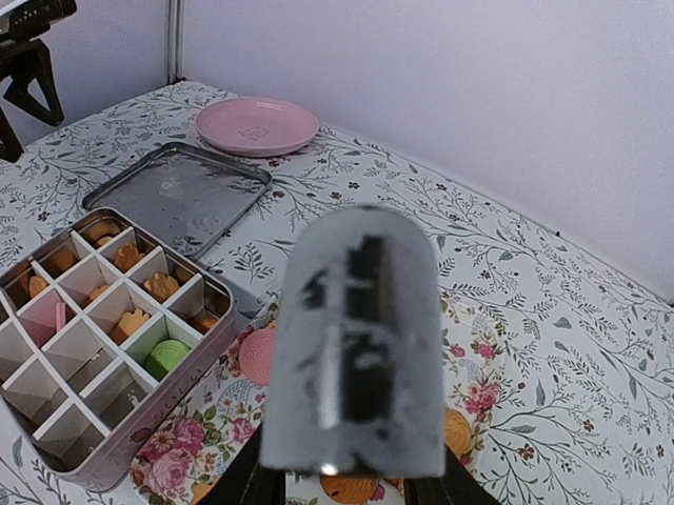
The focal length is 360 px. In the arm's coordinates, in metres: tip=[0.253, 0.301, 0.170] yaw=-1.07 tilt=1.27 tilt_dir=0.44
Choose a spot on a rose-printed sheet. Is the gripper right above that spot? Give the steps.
Rose-printed sheet: at (479, 398)
Where the gripper would land: (342, 433)
Gap right in the picture ≈ 0.153 m
Gap up in the picture ≈ 0.084 m
Picture right, in the arm's axes = (cos(yaw), sin(yaw)) = (cos(-1.07), sin(-1.07)) = (0.480, -0.877)
Picture up, in the arm's axes = (-sin(yaw), cos(yaw)) = (0.877, 0.480)
Move = gap right × picture right + gap up × picture up = 0.153 × (0.480, -0.877) + 0.084 × (0.877, 0.480) = (0.147, -0.094) m
New position = tip + move = (0.253, 0.301) + (0.147, -0.094) = (0.400, 0.207) m
Distance to move = √(0.147² + (-0.094)²) = 0.174 m
Lined up (within 0.02 m)? 0.174 ≥ 0.02, so no
